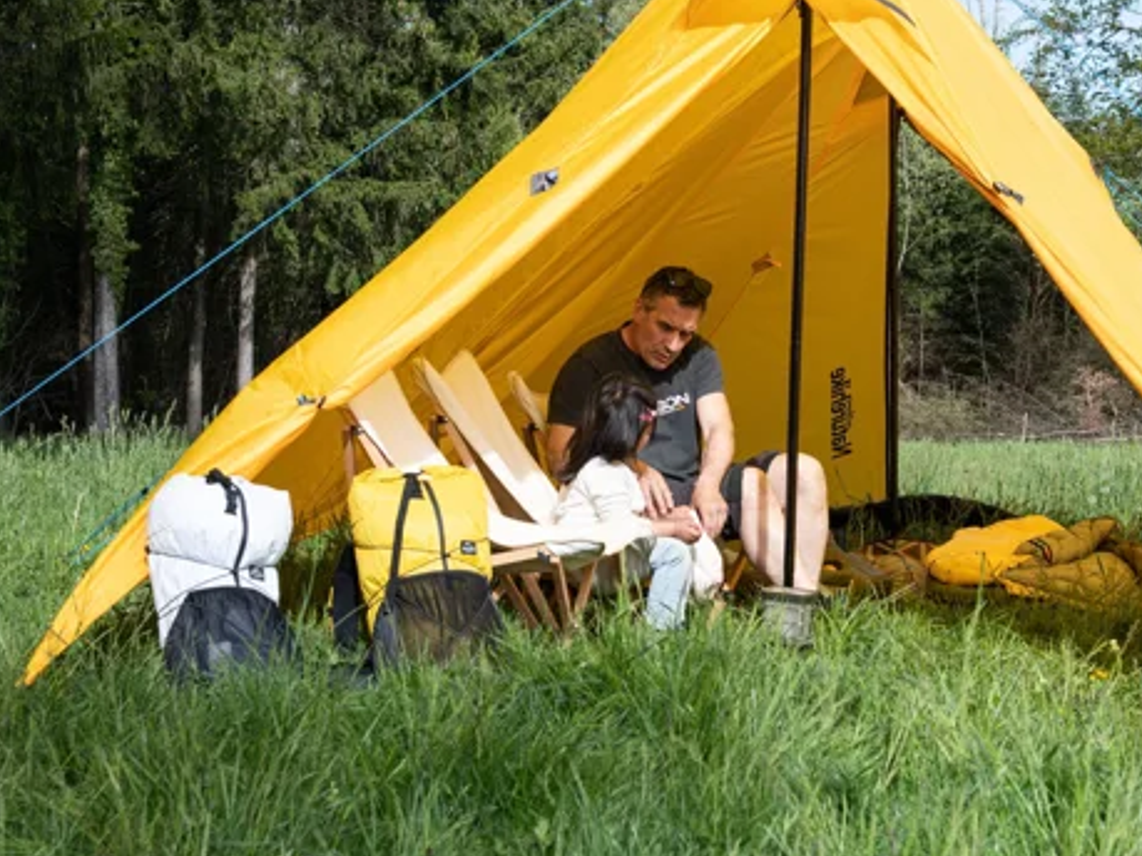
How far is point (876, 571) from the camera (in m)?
5.375
